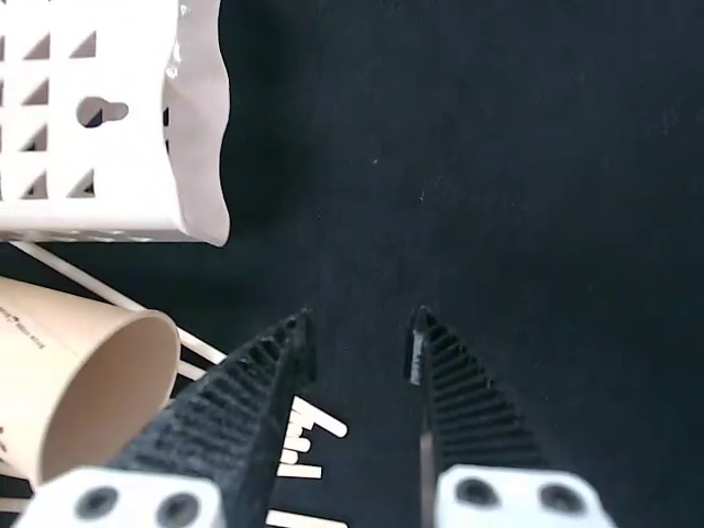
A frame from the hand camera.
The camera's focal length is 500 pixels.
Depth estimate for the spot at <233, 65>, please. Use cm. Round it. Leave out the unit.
23
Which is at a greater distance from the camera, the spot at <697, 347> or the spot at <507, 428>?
spot at <697, 347>
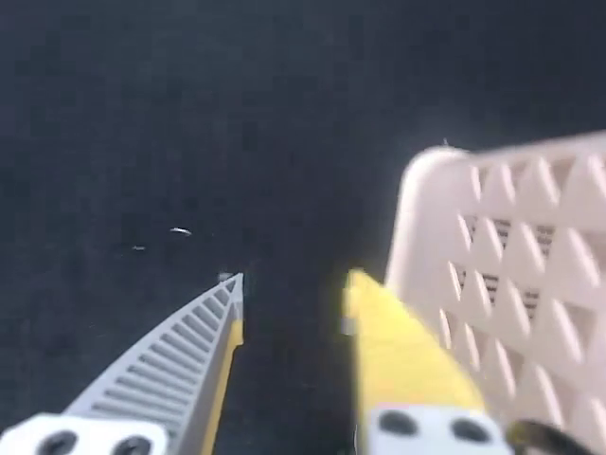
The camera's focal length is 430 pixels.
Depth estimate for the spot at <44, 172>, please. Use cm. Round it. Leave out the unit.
17
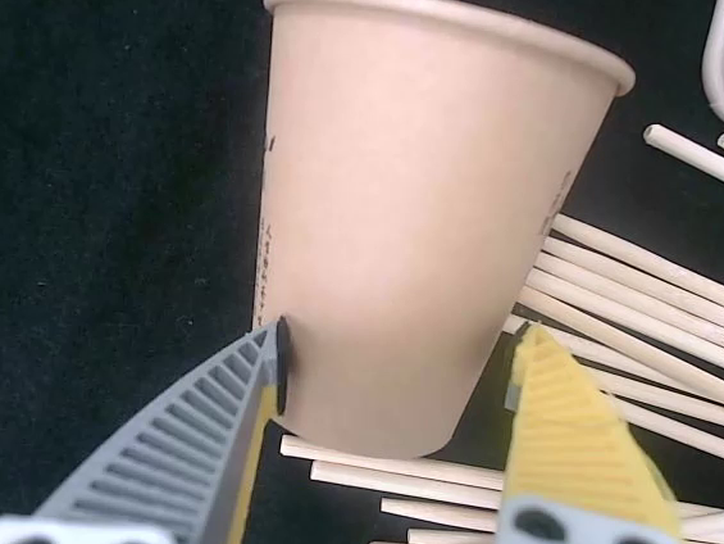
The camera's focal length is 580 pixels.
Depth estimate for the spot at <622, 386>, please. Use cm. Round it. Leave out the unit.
18
